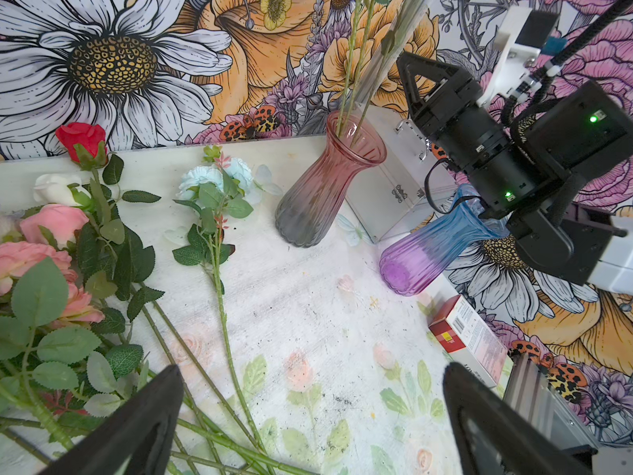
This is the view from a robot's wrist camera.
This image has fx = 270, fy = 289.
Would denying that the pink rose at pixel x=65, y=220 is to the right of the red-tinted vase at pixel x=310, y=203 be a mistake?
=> No
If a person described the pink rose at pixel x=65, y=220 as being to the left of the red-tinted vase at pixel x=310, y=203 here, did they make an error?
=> No
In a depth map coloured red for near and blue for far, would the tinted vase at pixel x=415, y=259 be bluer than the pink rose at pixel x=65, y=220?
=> Yes
